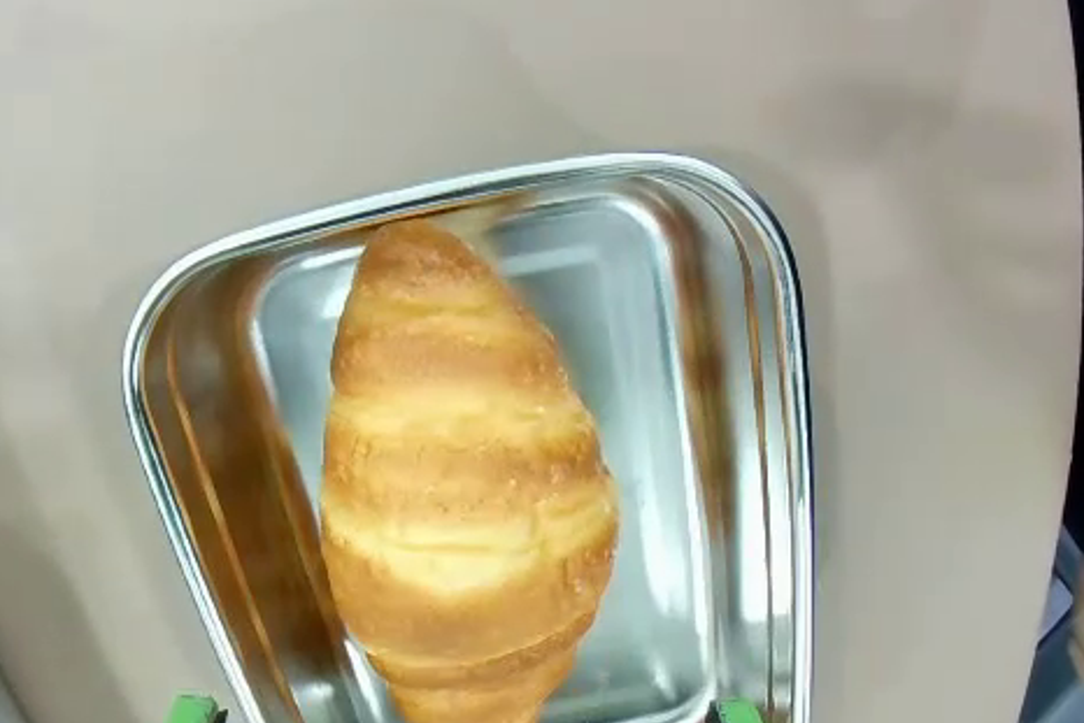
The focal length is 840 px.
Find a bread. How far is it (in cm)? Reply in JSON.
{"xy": [468, 507], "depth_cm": 16.9}
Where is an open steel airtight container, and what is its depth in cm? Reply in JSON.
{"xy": [694, 373], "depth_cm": 19.7}
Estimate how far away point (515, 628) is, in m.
0.181
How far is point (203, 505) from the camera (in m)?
0.171
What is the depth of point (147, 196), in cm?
18.8
